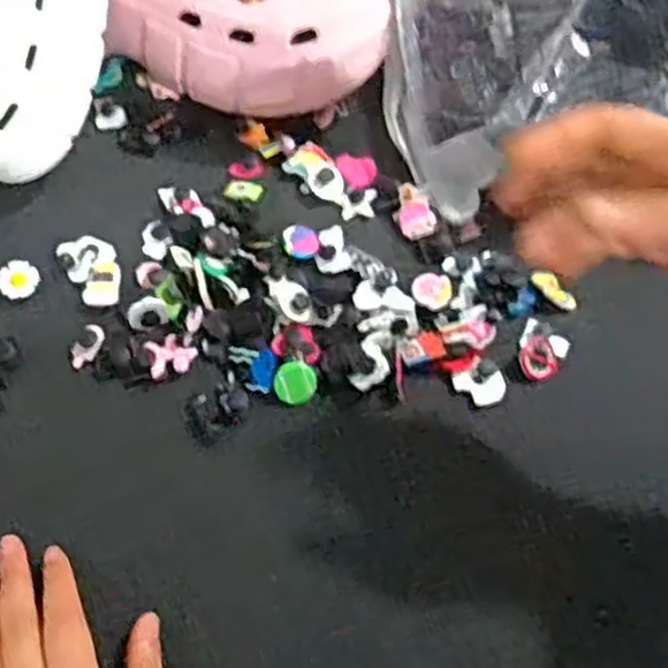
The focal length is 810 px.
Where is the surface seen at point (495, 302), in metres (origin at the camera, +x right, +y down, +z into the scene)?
(0.096, -0.020, 0.514)

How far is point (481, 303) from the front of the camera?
51.2 cm

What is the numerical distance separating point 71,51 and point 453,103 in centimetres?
23.9

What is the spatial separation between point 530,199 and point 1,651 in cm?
31.4

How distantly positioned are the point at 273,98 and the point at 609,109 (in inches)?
9.29

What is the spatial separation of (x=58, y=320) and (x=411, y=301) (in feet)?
0.690

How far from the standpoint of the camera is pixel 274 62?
50.6 centimetres

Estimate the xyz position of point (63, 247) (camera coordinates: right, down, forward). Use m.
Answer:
(-0.167, -0.054, 0.485)

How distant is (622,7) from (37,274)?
385mm

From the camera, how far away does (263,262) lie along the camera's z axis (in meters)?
0.488

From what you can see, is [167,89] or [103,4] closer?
[103,4]

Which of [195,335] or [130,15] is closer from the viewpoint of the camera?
[195,335]

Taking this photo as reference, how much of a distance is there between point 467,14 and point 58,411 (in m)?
0.347

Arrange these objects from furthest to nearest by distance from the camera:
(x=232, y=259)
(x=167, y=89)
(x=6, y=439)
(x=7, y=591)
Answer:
(x=167, y=89), (x=232, y=259), (x=6, y=439), (x=7, y=591)

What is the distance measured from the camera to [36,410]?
439 millimetres

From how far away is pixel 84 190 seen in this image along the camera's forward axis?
1.694 feet

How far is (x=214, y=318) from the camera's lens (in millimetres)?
473

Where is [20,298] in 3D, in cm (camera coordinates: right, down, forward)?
(-18.7, -2.1, 46.5)

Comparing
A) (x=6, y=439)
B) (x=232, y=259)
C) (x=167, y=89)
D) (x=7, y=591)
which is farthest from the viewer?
(x=167, y=89)

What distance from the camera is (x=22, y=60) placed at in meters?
0.445

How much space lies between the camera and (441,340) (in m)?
0.492

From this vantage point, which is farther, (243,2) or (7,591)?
(243,2)

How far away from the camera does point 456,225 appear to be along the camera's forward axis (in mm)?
534
